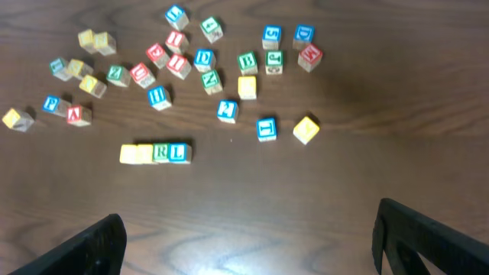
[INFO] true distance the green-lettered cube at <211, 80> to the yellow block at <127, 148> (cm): 18.9
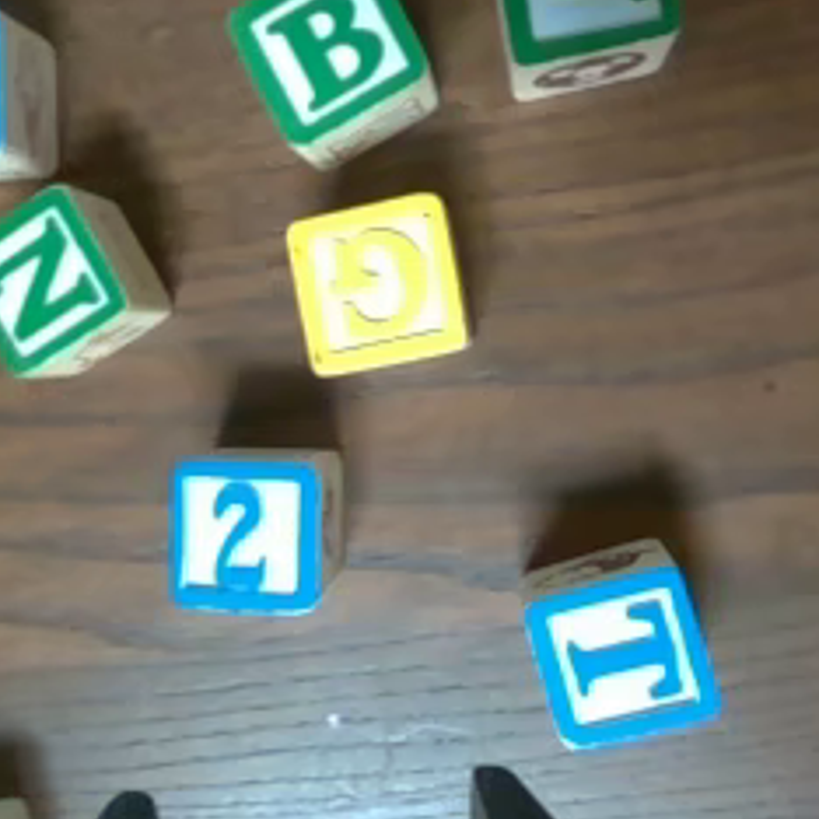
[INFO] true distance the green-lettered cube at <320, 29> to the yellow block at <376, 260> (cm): 4.4
